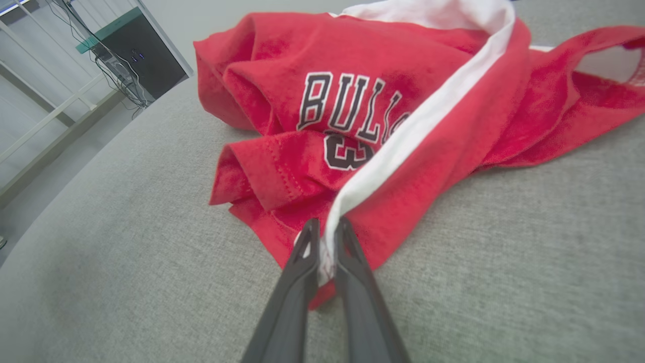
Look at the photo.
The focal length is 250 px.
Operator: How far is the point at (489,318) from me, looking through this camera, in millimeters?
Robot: About 75 mm.
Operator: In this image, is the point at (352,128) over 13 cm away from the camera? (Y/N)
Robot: N
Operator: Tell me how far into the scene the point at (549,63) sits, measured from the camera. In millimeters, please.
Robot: Maybe 104 mm.
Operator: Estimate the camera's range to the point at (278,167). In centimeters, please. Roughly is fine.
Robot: The point at (278,167) sits about 10 cm away.
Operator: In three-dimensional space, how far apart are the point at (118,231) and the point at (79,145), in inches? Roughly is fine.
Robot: It comes to 102 in.
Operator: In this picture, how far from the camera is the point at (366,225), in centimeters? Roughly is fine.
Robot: 9 cm, roughly.
